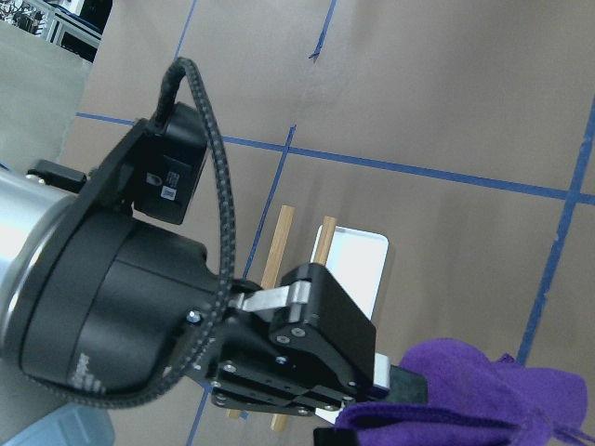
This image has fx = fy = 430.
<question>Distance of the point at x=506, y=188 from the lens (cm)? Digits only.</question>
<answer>47.9</answer>
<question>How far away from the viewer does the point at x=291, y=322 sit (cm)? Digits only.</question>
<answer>16.5</answer>
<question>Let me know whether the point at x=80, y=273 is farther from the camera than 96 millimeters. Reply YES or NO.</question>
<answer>YES</answer>
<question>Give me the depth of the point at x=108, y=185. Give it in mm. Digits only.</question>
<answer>185</answer>
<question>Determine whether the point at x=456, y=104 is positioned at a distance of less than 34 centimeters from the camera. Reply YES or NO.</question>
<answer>NO</answer>
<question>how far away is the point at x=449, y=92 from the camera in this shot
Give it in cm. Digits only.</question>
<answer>54.4</answer>
